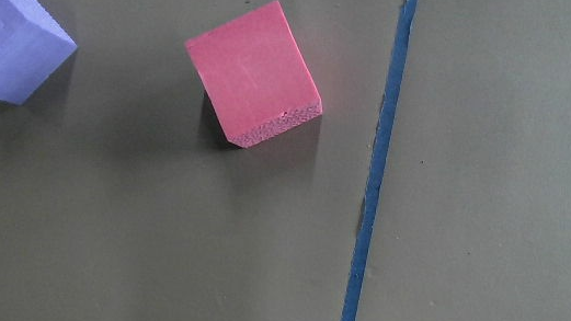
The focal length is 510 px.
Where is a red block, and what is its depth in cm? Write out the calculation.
Pixel: (249, 62)
Edge pixels: (209, 97), (300, 56)
Apparent size = sqrt((300 - 209)^2 + (97 - 56)^2) = 100 px
Actual size ≈ 5.7 cm
Distance from the camera = focal length * actual size / apparent size = 510 * 5.7 / 100 = 29.1 cm
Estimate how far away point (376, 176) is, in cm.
35.2
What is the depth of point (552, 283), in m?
0.353
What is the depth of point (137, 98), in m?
0.355
